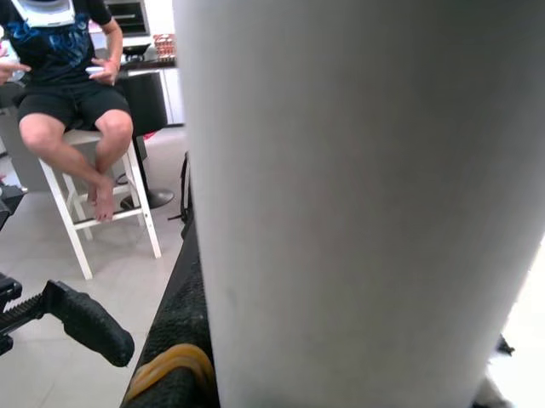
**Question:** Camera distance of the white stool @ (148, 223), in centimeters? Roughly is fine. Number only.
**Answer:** 111

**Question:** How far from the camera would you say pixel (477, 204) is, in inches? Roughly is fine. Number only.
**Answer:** 2

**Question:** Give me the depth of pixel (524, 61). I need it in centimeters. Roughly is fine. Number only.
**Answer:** 4

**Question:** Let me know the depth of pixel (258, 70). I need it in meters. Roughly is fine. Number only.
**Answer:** 0.04

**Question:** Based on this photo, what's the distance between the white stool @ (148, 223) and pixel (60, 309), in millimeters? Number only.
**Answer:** 944

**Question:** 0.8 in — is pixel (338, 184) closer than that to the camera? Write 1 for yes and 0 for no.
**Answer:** 0

